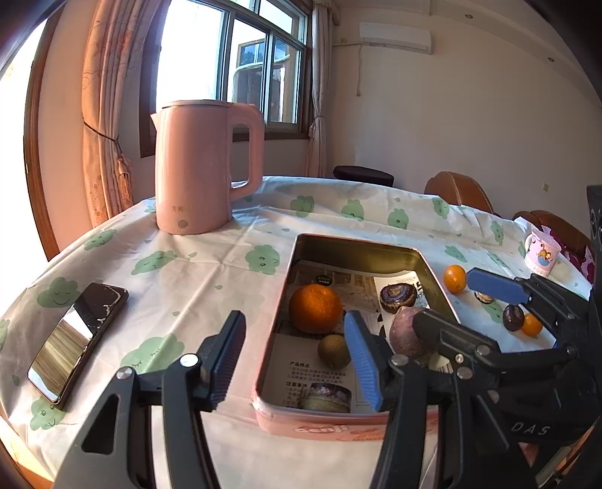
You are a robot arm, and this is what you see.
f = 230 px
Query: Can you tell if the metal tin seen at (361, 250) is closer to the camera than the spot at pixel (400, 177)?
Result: Yep.
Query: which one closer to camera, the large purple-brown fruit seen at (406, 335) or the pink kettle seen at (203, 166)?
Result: The large purple-brown fruit.
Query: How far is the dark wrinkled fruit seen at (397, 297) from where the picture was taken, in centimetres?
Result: 20.5 cm.
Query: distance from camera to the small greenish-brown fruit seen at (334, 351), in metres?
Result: 0.154 m.
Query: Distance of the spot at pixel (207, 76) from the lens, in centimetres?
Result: 100.1 cm.
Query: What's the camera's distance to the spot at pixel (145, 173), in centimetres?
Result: 83.9 cm.
